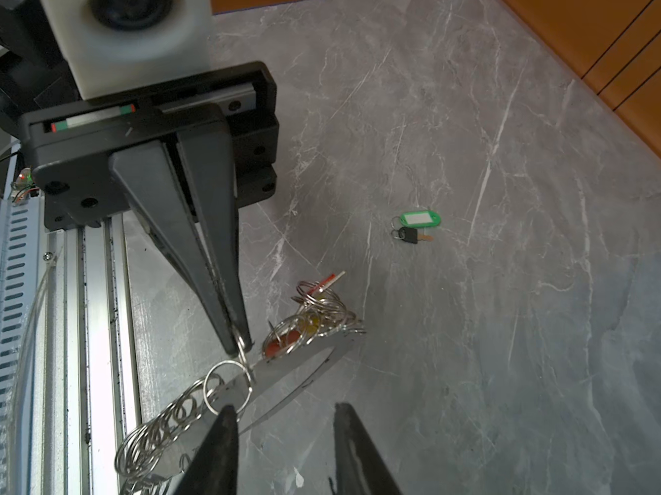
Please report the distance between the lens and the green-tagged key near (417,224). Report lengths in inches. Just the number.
16.3
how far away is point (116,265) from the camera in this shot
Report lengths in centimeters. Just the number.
33.8
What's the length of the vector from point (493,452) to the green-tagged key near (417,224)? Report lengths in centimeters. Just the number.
21.9
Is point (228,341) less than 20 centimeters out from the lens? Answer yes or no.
yes
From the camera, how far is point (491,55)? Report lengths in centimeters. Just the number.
58.0
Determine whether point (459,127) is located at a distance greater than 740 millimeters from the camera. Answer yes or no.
no
